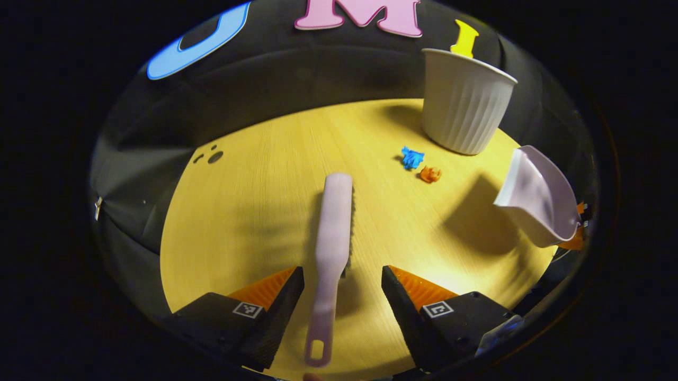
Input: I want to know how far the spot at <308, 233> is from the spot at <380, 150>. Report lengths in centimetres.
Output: About 22.4 cm.
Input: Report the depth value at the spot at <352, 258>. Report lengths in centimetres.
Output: Maybe 19.7 cm.
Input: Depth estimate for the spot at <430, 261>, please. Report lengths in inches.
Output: 7.1 in, roughly.
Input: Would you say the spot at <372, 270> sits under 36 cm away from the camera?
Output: Yes.
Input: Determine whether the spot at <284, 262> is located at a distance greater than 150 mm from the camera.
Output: Yes.
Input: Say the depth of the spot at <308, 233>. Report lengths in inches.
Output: Depth: 8.8 in.
